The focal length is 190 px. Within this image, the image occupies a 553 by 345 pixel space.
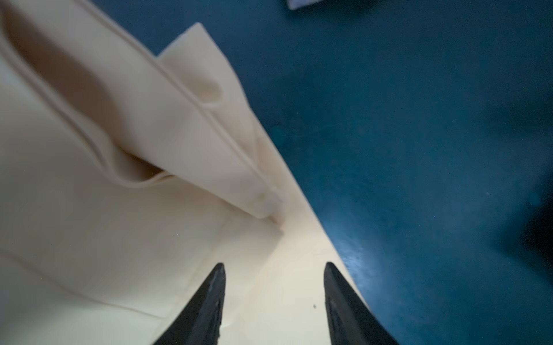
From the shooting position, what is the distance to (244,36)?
0.526ft

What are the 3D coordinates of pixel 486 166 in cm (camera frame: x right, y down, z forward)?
(17.4, -0.1, 15.8)

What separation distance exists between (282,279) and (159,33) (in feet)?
0.70

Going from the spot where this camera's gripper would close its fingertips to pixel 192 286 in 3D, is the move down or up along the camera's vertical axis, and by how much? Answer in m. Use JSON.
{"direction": "down", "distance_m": 0.033}

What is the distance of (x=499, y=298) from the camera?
6.12 inches

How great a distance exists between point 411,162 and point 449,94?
0.206 ft

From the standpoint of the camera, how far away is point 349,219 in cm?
15.7

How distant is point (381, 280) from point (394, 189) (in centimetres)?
6.9

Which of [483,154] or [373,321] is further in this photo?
[483,154]

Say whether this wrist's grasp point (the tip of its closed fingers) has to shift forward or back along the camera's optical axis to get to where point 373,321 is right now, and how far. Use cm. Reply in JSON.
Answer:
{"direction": "back", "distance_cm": 3.2}

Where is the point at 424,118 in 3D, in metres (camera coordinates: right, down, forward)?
(0.124, -0.038, 0.160)

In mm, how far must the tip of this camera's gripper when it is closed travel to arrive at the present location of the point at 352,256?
91

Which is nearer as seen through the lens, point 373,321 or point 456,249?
point 373,321

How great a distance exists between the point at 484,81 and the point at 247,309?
261 millimetres

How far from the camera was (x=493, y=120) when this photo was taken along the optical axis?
0.16 metres

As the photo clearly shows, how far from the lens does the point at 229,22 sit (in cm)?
16.1

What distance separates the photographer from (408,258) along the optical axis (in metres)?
0.16

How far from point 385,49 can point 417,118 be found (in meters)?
0.06

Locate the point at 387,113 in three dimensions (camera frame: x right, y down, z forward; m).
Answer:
(0.093, -0.042, 0.160)

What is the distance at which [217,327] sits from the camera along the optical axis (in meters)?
0.09

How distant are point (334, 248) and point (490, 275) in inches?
5.05

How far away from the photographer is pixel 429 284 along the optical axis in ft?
0.51

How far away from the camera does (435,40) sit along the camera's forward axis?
162 mm

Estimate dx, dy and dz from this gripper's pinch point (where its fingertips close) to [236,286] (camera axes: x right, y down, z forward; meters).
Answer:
(-0.028, 0.036, 0.056)

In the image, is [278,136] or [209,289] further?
[278,136]
